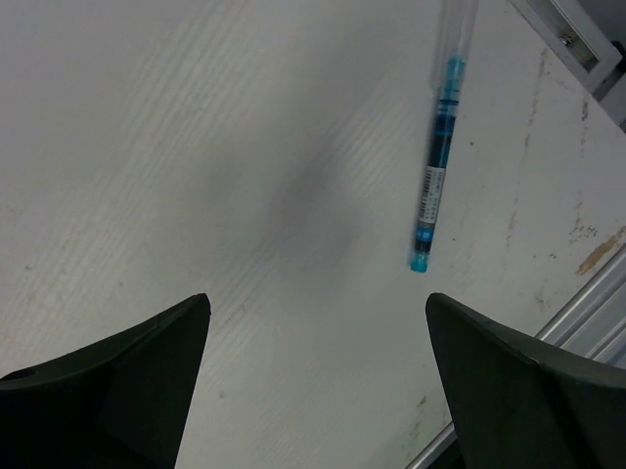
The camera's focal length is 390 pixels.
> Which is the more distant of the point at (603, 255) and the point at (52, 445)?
The point at (603, 255)
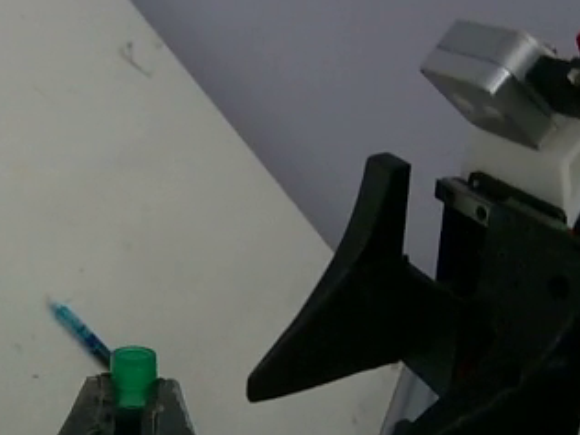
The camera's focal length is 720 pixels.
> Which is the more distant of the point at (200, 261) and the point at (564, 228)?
The point at (200, 261)
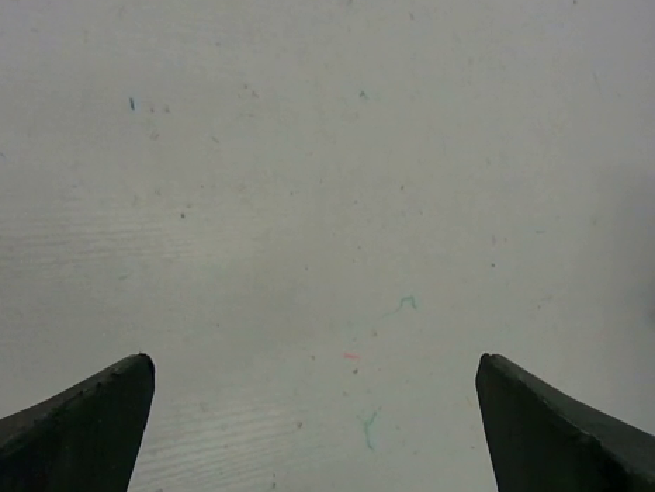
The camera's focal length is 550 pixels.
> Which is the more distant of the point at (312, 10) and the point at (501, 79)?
The point at (501, 79)
